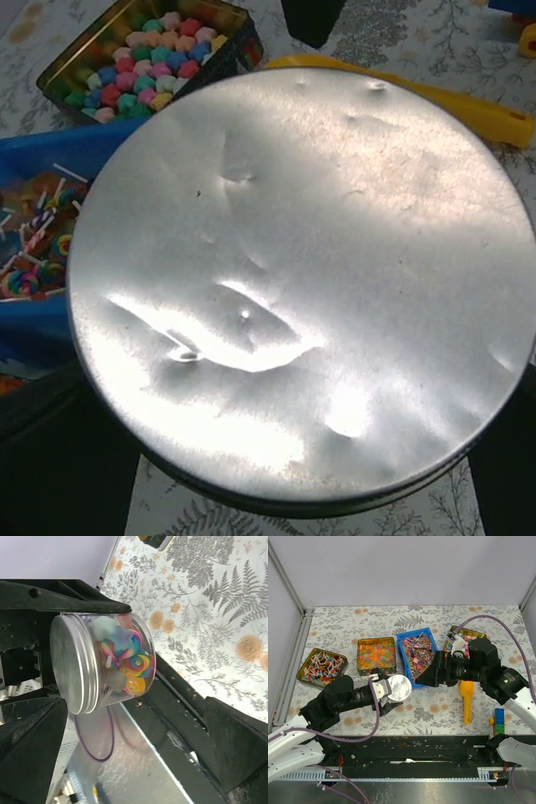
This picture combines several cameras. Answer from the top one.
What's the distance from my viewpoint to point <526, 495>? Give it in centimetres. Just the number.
9.3
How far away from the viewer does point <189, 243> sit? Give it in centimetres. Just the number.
9.5
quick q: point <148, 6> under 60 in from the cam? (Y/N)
Y.
